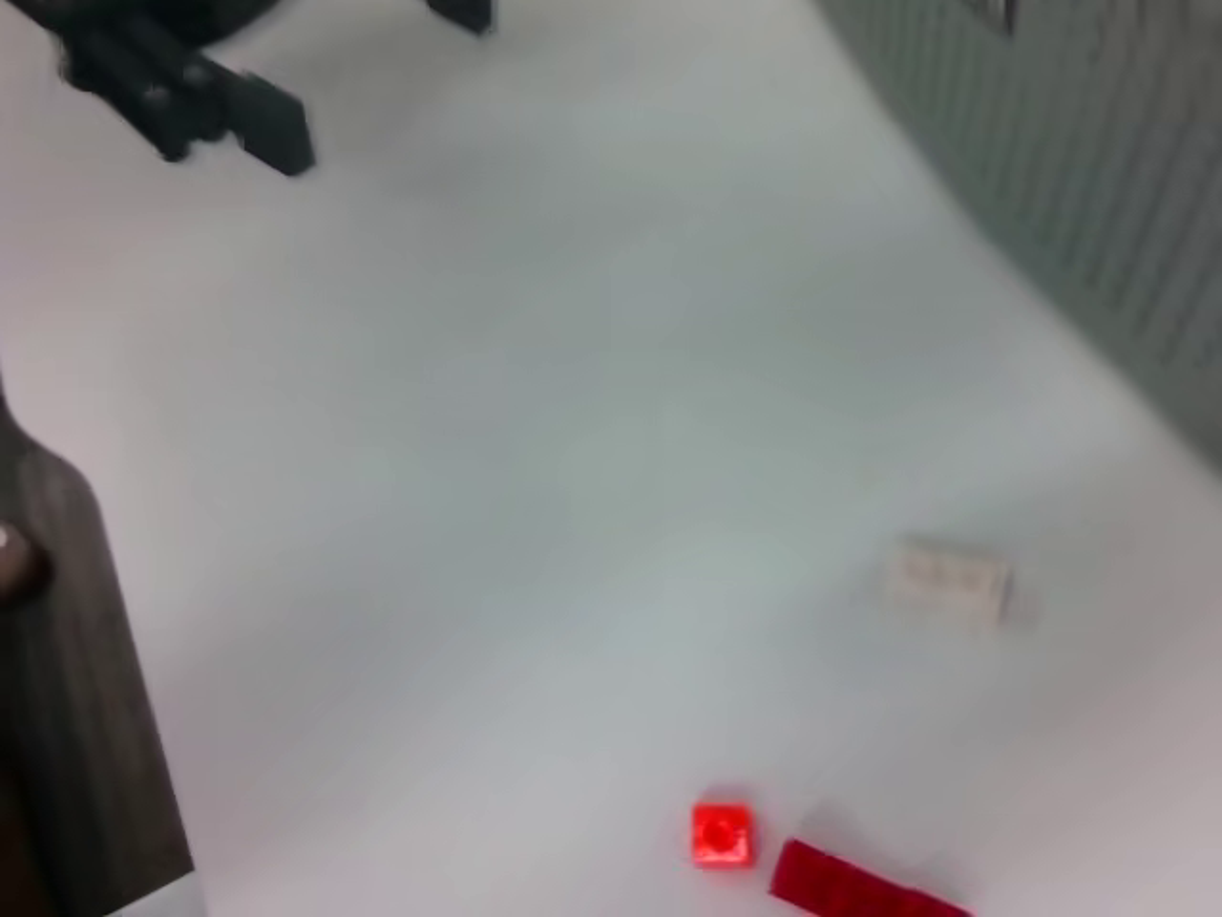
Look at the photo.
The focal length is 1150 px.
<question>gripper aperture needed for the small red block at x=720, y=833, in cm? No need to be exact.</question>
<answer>2 cm.</answer>
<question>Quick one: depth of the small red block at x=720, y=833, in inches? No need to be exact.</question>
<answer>13 in.</answer>
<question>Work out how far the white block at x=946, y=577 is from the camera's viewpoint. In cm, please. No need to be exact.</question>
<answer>35 cm.</answer>
